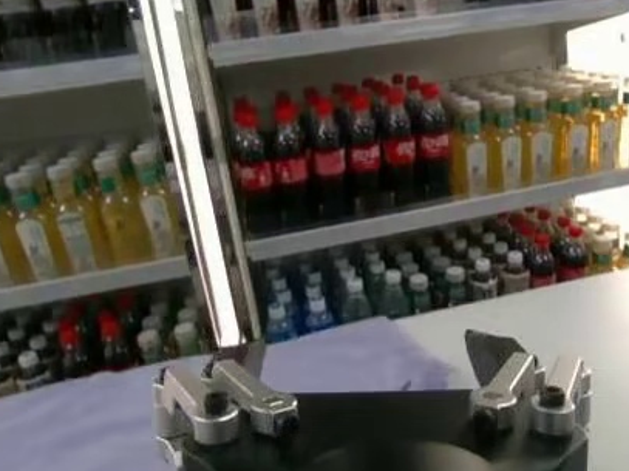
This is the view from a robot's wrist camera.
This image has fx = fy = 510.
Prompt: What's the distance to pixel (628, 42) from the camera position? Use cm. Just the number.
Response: 110.1

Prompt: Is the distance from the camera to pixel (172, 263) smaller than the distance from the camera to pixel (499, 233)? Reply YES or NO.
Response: YES

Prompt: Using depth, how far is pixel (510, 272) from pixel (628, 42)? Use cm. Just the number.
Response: 59.6

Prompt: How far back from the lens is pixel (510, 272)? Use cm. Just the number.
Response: 106.3

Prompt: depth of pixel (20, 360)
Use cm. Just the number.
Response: 100.8

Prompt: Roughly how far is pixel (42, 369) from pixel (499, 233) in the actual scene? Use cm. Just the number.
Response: 100.8

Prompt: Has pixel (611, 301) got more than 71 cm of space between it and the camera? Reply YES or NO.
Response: NO

